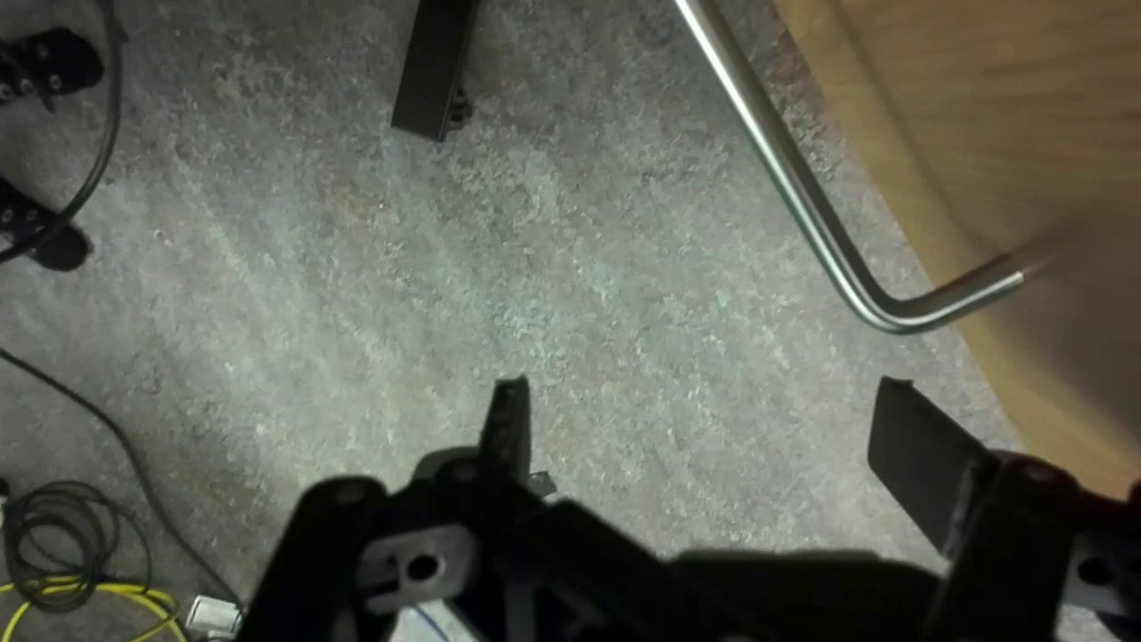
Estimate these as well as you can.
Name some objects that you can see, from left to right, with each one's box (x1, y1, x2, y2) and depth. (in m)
- yellow cable: [0, 577, 188, 642]; 1.210 m
- coiled black cable: [3, 481, 153, 613]; 1.199 m
- black metal bar: [391, 0, 479, 142]; 0.829 m

